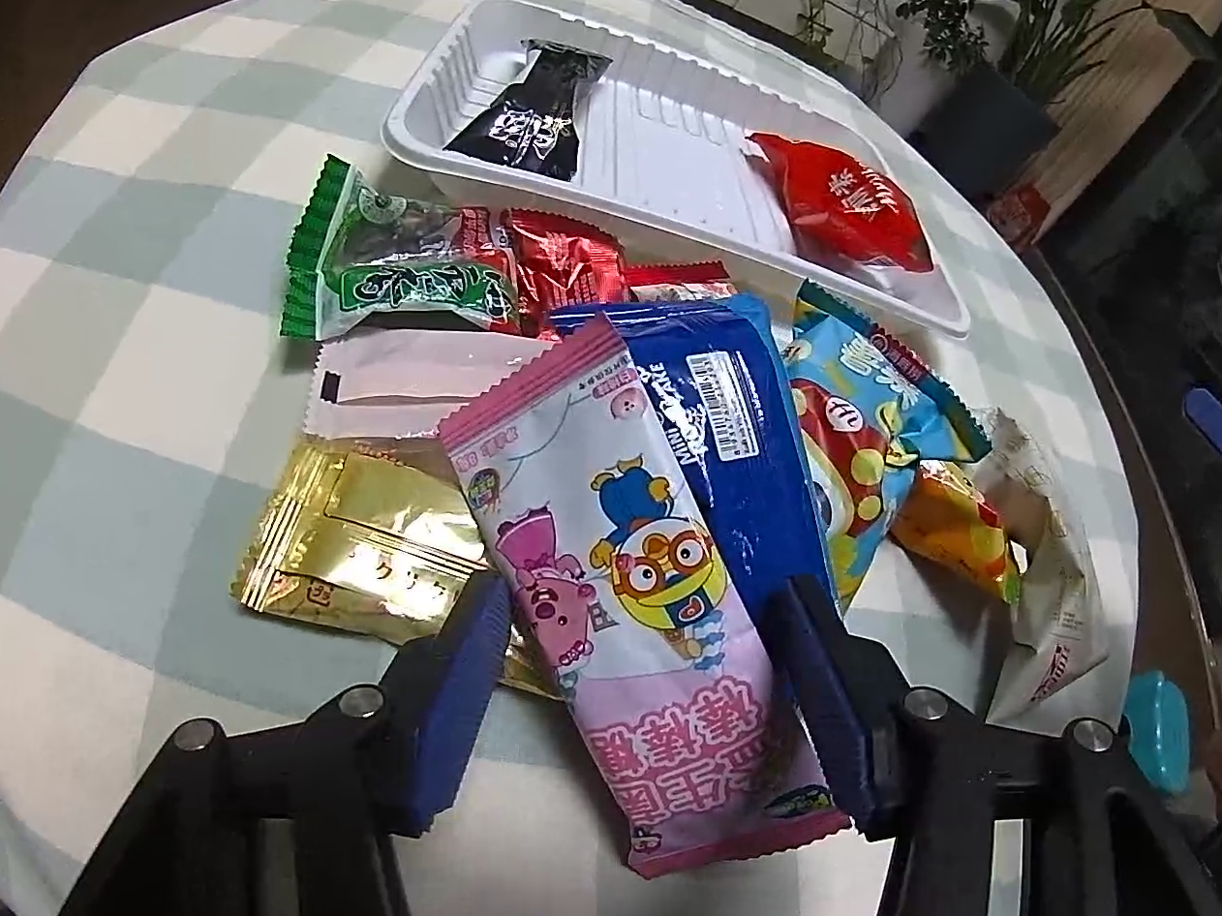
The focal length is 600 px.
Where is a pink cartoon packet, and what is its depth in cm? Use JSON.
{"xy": [652, 590], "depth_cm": 12.2}
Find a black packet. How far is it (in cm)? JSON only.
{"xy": [531, 120], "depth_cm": 23.2}
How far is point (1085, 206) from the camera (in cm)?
219.0
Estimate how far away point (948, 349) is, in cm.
32.6
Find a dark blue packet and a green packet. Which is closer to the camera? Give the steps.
Dark blue packet: pixel (729, 435), depth ≈ 13.7 cm
Green packet: pixel (390, 270), depth ≈ 16.9 cm
Compare the depths: 13.7 < 16.9
Closer: dark blue packet
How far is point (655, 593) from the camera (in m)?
0.122
